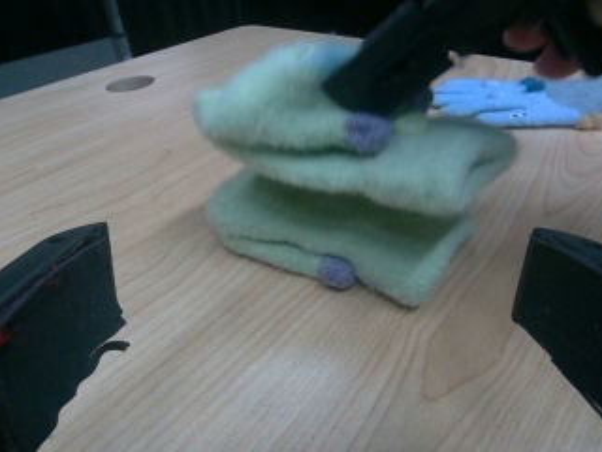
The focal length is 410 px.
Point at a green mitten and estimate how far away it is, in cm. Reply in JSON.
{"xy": [339, 240], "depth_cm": 17.1}
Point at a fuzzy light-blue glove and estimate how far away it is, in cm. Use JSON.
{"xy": [529, 102], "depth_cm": 28.7}
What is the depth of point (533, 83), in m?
0.301
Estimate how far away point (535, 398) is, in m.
0.131
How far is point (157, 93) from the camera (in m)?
0.393
